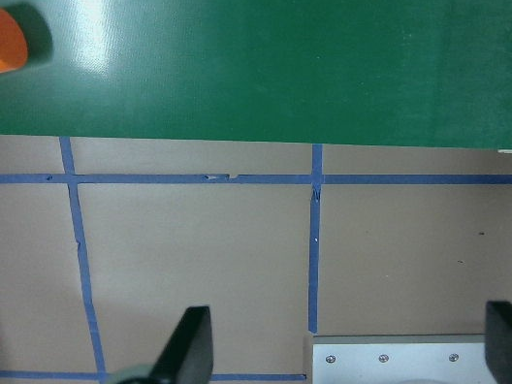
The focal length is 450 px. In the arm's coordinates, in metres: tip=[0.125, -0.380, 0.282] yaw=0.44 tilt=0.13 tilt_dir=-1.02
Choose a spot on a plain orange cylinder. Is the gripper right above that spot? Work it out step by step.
Plain orange cylinder: at (14, 48)
Where the gripper would land: (320, 140)
Error right in the image ≈ -0.229 m
Error up in the image ≈ 0.094 m
Image right, in the arm's axes = (cos(yaw), sin(yaw)) = (cos(0.44), sin(0.44)) = (0.905, 0.426)
Image up, in the arm's axes = (-sin(yaw), cos(yaw)) = (-0.426, 0.905)
Move = error right · image right + error up · image up = -0.229 · (0.905, 0.426) + 0.094 · (-0.426, 0.905) = (-0.247, -0.012) m
Goal = tip + move = (0.125, -0.380) + (-0.247, -0.012) = (-0.122, -0.392) m
Length of the move = √((-0.247)² + (-0.012)²) = 0.247 m
Lined up (within 0.02 m)? 0.247 ≥ 0.02, so no
